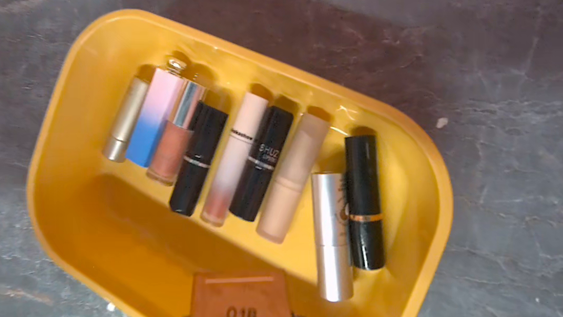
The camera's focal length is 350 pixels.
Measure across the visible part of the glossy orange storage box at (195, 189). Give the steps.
Actual span ~ 24.8 cm
Edge pixels: (41, 131), (431, 280)
Span in pixels = sqrt((431 - 41)**2 + (280 - 131)**2) = 417 px
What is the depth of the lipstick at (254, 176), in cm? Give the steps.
Actual span ~ 7.5 cm
Edge pixels: (239, 217), (281, 109)
Span in pixels = sqrt((281 - 239)**2 + (217 - 109)**2) = 116 px
Depth = focal length * actual span / span in pixels = 350 * 7.5 / 116 = 22.6 cm
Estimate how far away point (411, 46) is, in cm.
23.7
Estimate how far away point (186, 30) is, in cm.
21.0
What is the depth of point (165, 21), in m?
0.214
